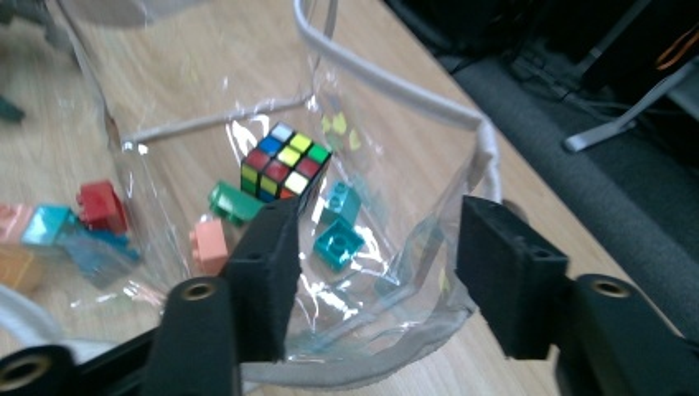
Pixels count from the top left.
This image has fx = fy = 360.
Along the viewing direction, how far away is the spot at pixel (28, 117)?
32.2 centimetres
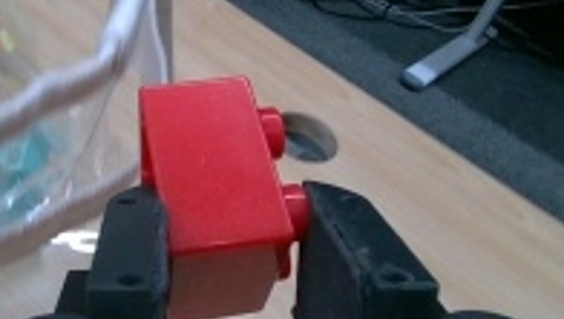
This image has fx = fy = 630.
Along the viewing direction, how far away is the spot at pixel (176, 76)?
43.8 centimetres
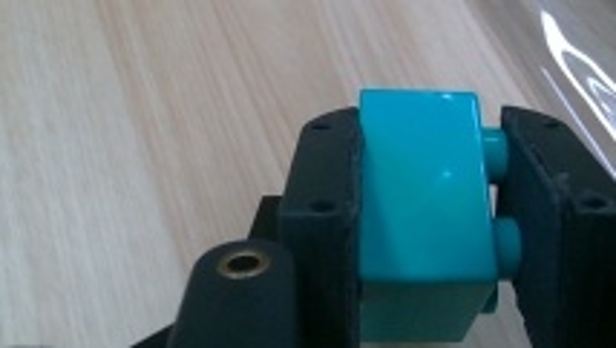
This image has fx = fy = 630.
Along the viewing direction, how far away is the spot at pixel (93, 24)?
16.3 centimetres
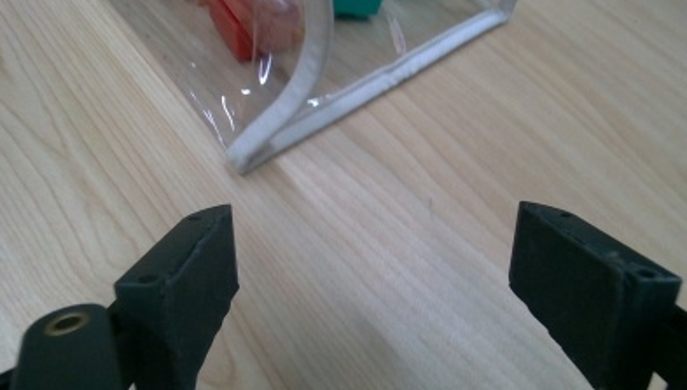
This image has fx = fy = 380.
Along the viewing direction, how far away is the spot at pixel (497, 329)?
14.6 centimetres
